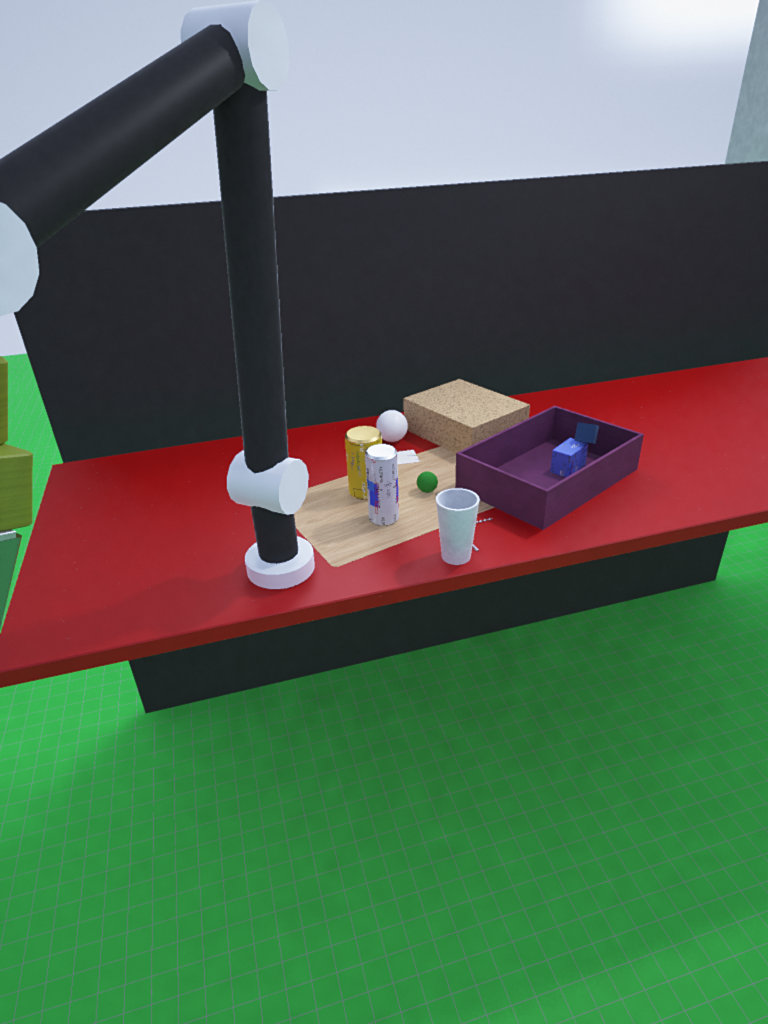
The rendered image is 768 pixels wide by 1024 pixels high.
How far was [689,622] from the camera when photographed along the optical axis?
222.2 centimetres

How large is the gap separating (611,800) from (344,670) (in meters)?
0.849

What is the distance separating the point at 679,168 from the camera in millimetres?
1588

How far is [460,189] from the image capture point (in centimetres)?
147.0

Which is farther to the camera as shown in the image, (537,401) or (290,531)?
(537,401)

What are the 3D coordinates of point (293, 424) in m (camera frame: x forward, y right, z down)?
(1.640, -0.225, -0.218)

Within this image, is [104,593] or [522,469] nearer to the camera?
[104,593]

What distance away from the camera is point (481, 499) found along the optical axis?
1.194 metres

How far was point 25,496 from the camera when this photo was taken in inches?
20.30

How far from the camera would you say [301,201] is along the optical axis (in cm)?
139.2

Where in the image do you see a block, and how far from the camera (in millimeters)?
(586, 433), 1245 millimeters

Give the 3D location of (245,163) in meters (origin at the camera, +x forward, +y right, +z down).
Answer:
(0.751, -0.158, -0.397)

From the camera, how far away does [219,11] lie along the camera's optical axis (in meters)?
0.692

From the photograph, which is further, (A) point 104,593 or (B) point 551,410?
(B) point 551,410

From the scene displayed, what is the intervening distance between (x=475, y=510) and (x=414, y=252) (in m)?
0.794

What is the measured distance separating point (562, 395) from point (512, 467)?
410 millimetres

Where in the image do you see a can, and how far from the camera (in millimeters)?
[356, 457], 1167 millimeters

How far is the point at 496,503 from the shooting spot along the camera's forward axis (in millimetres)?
1169

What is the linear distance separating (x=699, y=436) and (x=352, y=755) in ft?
3.932
